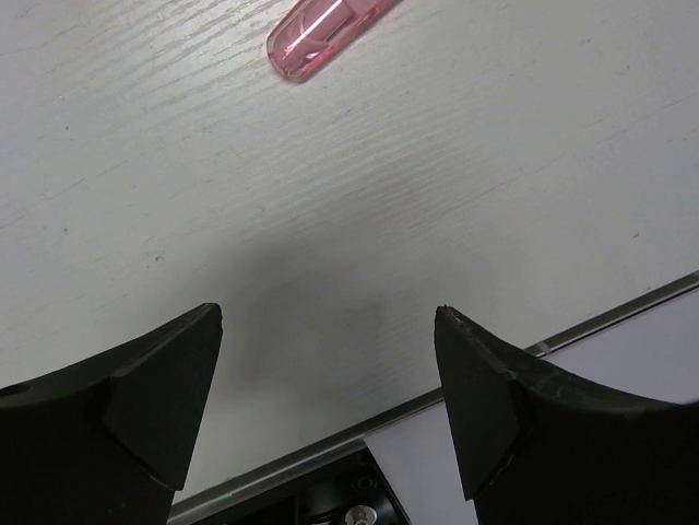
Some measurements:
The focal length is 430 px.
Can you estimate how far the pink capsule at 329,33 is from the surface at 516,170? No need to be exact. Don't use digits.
Eleven centimetres.
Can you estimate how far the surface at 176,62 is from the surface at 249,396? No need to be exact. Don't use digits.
Seventeen centimetres.
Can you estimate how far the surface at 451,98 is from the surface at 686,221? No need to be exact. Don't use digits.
Fourteen centimetres.
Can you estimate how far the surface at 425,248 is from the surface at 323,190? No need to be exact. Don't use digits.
Six centimetres.
